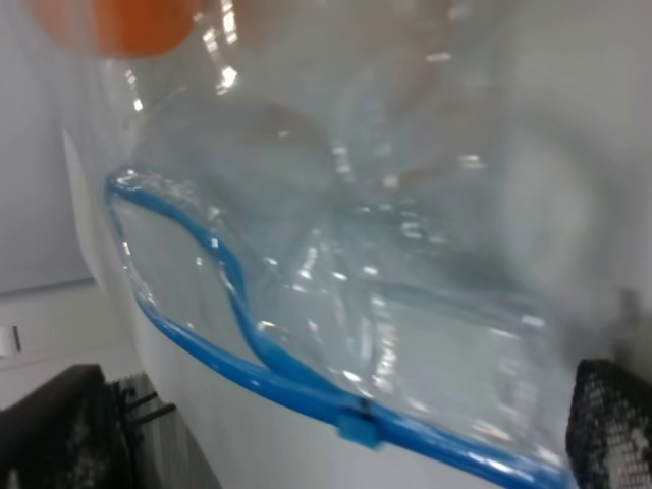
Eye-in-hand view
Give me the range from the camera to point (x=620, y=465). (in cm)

10.5 cm

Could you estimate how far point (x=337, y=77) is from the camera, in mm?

186 mm

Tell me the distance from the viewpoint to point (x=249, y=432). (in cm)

35.2 cm

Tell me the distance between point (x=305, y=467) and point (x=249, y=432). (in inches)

2.9 in

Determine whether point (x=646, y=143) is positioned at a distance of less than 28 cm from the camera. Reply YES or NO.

YES

